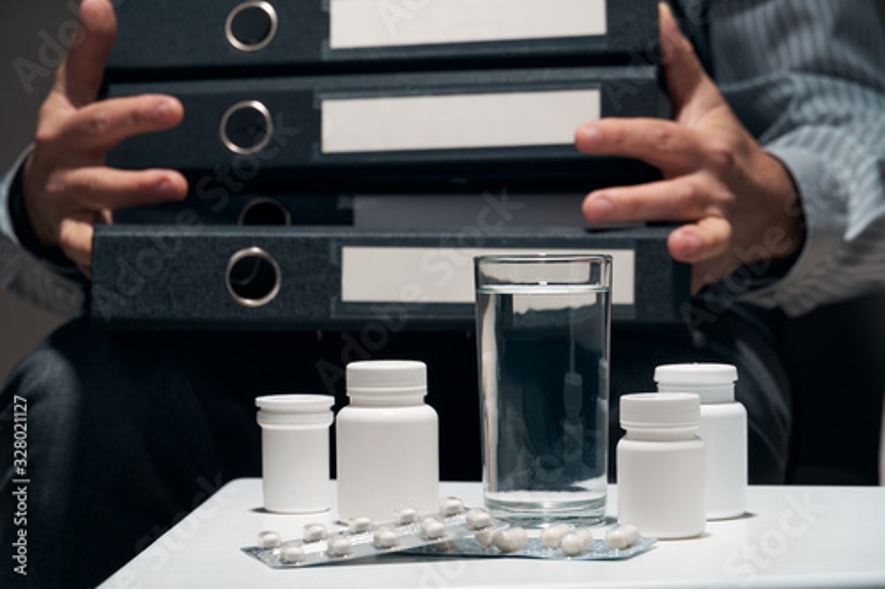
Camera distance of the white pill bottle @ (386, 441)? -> 743 mm.
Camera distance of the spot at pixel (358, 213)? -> 958 mm.
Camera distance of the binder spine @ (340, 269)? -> 914 mm.
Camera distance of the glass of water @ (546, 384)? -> 725 mm.
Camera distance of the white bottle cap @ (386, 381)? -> 740 mm.
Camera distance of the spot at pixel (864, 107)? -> 1194 mm.
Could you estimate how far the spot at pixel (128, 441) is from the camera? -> 975 mm.
